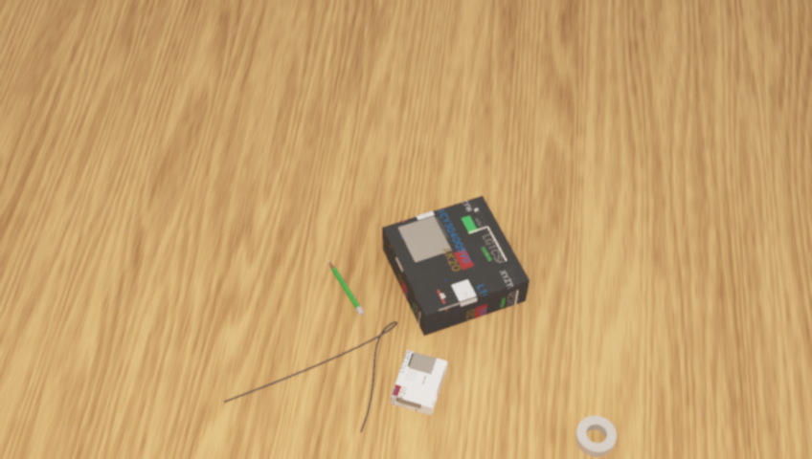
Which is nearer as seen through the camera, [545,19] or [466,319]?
[466,319]

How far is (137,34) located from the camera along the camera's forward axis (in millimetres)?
2299

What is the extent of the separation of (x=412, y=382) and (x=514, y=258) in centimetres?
27.3

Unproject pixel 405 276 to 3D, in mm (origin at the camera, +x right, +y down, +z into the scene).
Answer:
(-1, 78, 1895)

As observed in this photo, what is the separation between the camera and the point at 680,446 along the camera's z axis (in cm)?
179.1

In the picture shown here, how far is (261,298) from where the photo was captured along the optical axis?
1939 millimetres

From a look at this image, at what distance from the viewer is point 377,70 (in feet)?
7.385

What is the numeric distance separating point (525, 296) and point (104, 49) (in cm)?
98.4

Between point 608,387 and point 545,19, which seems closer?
point 608,387

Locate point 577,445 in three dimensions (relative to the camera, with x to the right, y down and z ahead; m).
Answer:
(0.266, 0.334, 1.786)

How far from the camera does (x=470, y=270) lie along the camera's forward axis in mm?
1899

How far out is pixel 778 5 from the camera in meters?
2.373

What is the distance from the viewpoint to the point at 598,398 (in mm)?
1837

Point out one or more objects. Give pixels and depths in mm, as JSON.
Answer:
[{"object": "box", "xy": [454, 265], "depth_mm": 1904}]

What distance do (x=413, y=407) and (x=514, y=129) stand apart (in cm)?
61.7

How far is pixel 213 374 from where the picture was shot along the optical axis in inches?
72.99

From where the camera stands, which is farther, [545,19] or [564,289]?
[545,19]

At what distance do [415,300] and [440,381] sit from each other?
142 millimetres
